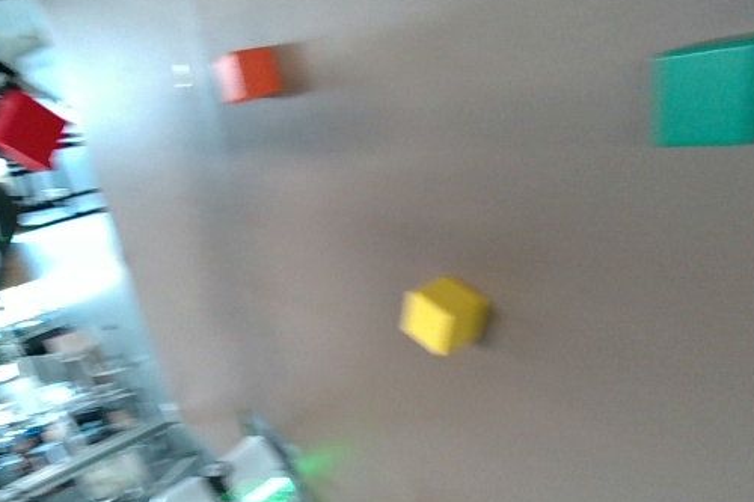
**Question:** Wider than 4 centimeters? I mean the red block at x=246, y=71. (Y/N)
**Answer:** Y

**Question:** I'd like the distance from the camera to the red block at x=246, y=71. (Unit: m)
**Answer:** Estimated at 0.657 meters.

